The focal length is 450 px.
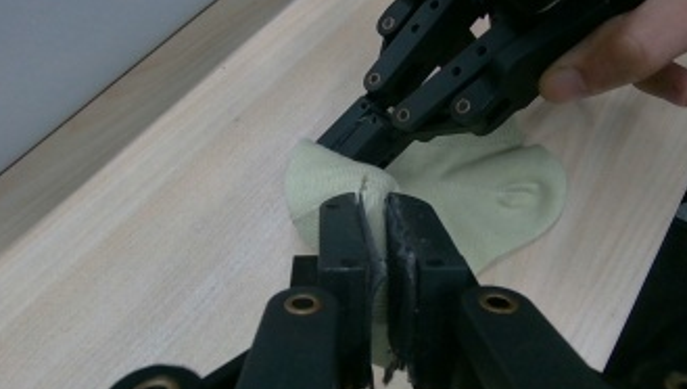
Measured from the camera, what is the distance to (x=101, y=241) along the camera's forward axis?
0.18m

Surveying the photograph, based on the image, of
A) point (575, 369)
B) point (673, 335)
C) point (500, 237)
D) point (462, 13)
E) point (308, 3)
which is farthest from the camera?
point (673, 335)

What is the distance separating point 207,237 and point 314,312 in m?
0.13

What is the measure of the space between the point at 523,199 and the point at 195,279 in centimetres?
14.9

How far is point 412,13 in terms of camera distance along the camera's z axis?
0.565 ft

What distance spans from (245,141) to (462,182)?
0.10 meters

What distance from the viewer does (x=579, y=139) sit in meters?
0.23

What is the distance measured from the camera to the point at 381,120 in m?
0.17

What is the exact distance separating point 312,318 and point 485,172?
6.58 inches

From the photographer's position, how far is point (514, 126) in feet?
0.74

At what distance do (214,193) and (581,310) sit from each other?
164 millimetres

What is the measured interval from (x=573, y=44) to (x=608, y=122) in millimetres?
114

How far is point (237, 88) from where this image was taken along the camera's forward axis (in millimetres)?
225

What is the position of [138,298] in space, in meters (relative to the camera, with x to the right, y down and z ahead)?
(-0.080, 0.041, 0.176)

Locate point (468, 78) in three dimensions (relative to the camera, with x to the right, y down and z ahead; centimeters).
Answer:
(4.2, -3.9, 15.3)

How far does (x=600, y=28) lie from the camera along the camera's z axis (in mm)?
138

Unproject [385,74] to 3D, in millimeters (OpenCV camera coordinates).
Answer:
(16, -46, 174)

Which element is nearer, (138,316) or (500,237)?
(138,316)

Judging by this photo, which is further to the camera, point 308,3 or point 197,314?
point 308,3

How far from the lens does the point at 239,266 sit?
0.606 feet

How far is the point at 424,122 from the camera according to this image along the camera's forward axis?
16.6 centimetres

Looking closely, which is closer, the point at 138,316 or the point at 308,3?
the point at 138,316

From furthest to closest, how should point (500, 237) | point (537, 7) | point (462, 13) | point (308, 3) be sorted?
point (308, 3)
point (500, 237)
point (462, 13)
point (537, 7)
